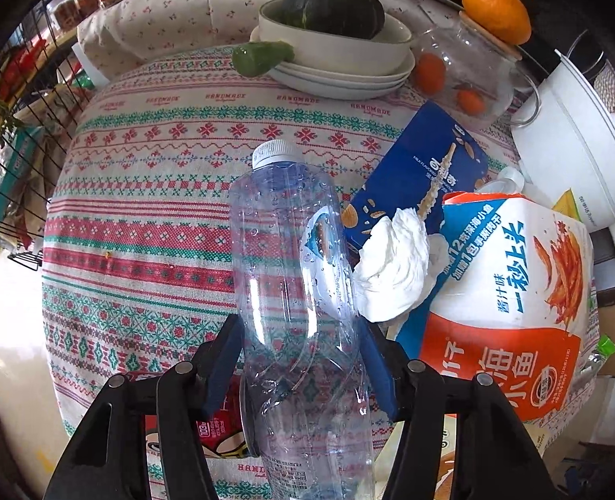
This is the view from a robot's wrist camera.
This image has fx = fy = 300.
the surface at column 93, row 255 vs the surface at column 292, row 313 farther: surface at column 93, row 255
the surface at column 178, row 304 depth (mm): 145
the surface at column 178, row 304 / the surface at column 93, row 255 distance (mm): 90
